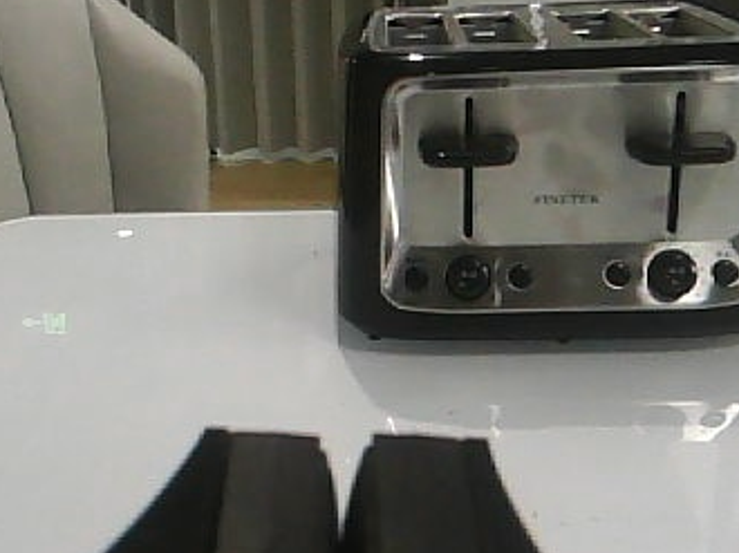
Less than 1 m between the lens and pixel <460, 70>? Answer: yep
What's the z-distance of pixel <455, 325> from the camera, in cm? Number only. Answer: 64.2
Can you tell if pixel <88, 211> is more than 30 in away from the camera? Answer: yep
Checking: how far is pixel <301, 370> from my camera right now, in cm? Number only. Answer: 63.5
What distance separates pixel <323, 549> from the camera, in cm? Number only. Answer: 9.7
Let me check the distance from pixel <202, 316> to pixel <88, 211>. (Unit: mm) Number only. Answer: 974
